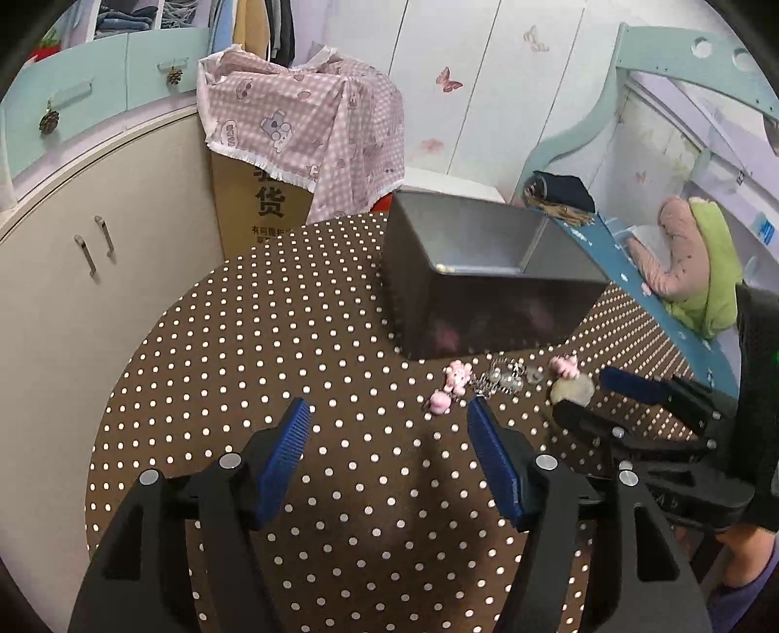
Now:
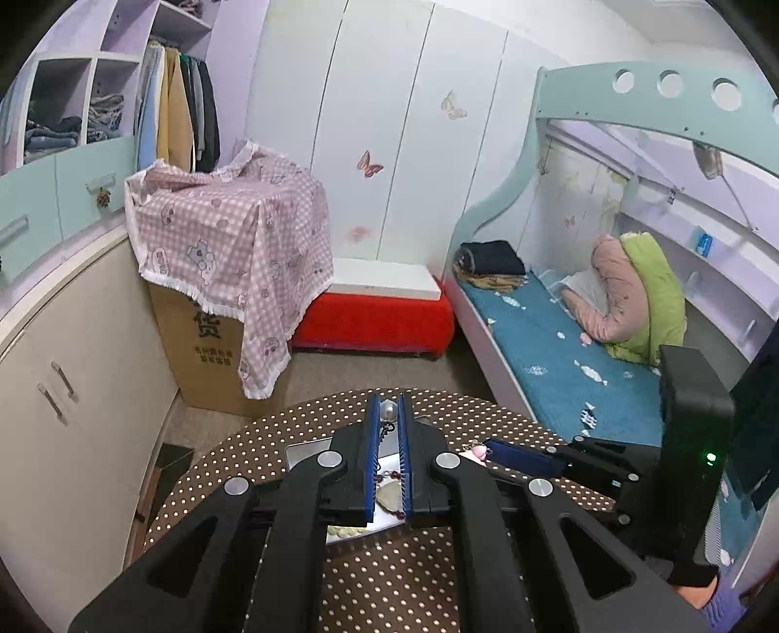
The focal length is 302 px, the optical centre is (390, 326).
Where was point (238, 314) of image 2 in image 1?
[308, 184]
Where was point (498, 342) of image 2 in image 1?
hidden
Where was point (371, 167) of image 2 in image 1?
[450, 83]
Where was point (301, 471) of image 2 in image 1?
on the gripper
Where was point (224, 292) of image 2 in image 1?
[296, 160]
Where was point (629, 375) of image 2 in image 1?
[683, 336]
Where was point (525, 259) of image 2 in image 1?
[595, 199]
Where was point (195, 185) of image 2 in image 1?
[272, 73]
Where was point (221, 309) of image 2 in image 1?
[290, 178]
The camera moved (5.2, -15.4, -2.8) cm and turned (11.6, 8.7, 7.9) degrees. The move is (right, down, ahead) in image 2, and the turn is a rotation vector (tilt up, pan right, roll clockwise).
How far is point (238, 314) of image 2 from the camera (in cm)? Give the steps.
Match in image 1: (308, 184)
Lens distortion: too large to triangulate
Depth by eye: about 73.3 cm
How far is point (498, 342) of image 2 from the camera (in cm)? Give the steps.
Match in image 1: hidden, so can't triangulate
Depth by eye: about 109.1 cm
